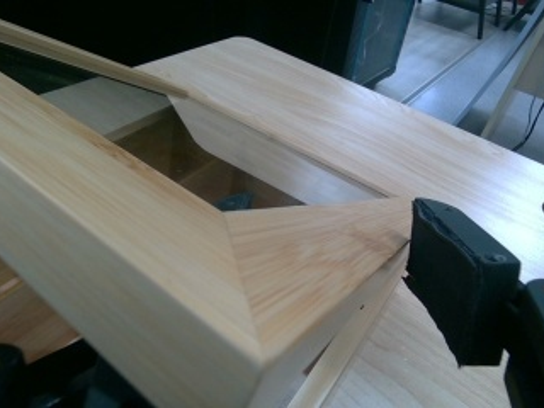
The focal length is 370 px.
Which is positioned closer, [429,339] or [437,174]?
[429,339]

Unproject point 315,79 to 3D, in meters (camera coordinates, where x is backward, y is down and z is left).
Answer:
(-0.548, -0.187, -0.065)

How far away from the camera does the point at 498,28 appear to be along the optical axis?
118.12 inches

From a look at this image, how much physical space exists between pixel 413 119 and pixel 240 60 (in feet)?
0.910

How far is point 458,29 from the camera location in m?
2.880

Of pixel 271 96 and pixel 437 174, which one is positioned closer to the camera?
pixel 437 174

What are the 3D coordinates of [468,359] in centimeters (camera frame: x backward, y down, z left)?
(-7.1, 3.1, -3.9)

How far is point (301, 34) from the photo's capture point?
1422 millimetres

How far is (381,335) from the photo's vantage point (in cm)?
25.8

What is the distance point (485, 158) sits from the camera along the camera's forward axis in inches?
16.89

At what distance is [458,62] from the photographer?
2.407 meters

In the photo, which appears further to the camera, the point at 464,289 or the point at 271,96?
the point at 271,96

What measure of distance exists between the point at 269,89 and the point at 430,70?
83.70 inches

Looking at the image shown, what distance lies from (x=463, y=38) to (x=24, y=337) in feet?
10.810

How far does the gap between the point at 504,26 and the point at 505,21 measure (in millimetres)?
159

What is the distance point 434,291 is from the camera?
0.268 feet

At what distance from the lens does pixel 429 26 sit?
285.9 centimetres

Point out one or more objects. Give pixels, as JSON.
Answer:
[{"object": "lid", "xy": [152, 255]}]
